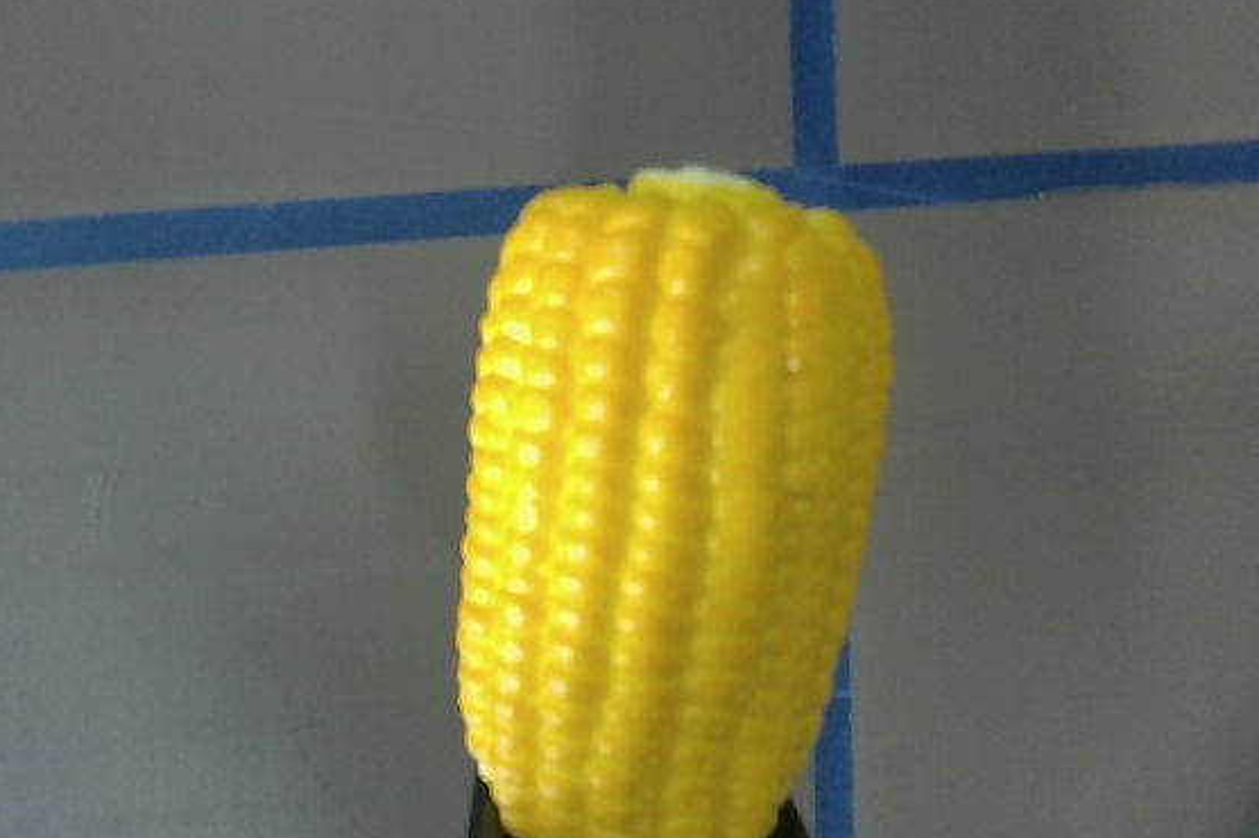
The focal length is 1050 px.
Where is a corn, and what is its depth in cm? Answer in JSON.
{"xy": [682, 372], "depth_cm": 11.6}
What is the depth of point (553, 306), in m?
0.121
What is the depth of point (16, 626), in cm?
22.6
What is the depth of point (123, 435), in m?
0.221
